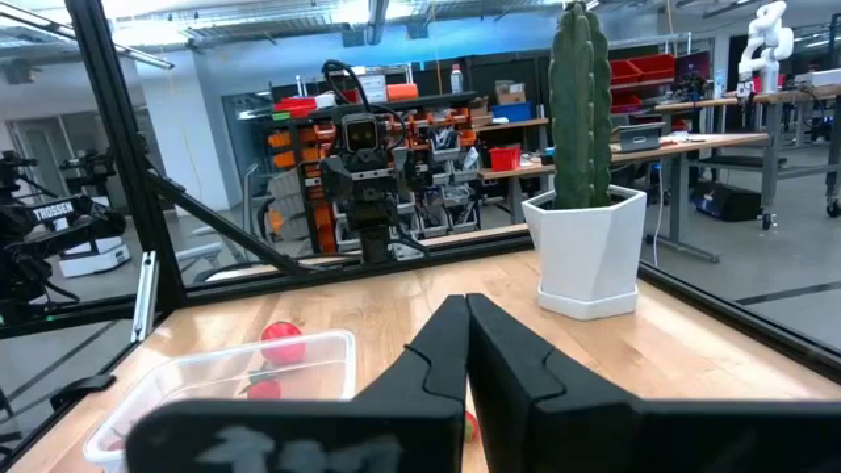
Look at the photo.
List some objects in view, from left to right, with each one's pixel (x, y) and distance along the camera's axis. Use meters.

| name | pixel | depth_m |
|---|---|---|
| orange storage bin | [279, 138] | 2.421 |
| clear plastic container | [323, 367] | 0.389 |
| clear plastic bottle | [456, 76] | 2.443 |
| orange storage bin | [467, 137] | 2.257 |
| red plastic bin | [502, 158] | 2.404 |
| cardboard box | [507, 92] | 3.926 |
| blue storage bin | [515, 112] | 3.703 |
| green cactus | [578, 65] | 0.463 |
| white plant pot | [589, 258] | 0.485 |
| red plastic bin | [622, 71] | 3.760 |
| red plastic bin | [627, 101] | 3.793 |
| red plastic bin | [660, 66] | 3.710 |
| black bag | [722, 201] | 3.327 |

